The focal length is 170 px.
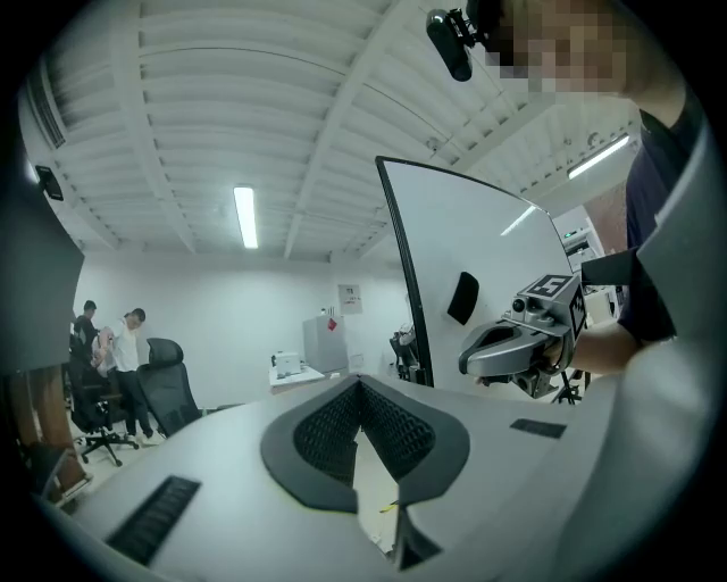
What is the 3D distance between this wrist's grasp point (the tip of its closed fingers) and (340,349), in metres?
2.762

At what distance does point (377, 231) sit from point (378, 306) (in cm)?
159.4

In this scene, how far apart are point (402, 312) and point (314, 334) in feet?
7.252

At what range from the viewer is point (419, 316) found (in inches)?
13.04

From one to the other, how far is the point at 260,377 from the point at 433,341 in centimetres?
306.4

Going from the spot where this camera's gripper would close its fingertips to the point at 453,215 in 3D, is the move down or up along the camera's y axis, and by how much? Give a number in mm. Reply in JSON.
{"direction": "up", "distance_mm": 261}

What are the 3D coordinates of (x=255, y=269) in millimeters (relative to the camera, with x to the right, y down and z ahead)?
(-1923, -309, 2852)

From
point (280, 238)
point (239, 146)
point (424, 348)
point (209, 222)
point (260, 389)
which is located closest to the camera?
point (424, 348)

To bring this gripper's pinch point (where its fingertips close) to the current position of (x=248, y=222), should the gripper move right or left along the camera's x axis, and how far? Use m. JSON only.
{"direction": "left", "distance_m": 1.312}

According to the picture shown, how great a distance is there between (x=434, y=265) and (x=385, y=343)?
3.425 m

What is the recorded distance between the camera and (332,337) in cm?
265.4

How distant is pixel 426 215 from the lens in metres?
0.416

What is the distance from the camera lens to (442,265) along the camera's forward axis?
1.238 ft

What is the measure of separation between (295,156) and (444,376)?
2100 millimetres

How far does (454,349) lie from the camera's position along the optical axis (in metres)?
0.324

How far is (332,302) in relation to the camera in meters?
3.350

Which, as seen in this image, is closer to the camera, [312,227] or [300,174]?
[300,174]

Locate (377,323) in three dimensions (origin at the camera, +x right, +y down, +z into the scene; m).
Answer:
(0.370, 0.780, 3.598)

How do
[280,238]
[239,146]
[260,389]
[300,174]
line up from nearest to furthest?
[239,146] → [300,174] → [260,389] → [280,238]

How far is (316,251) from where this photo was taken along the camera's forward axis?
351.8 cm

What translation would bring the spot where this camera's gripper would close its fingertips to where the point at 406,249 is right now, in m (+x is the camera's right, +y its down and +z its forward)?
(0.094, -0.136, 0.259)

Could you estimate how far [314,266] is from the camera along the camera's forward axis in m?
3.408

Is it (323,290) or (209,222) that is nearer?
(209,222)

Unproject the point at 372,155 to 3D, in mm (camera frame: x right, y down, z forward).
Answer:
(127, -1427, 1591)

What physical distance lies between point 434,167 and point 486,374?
638 mm

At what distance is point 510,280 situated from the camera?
427 millimetres
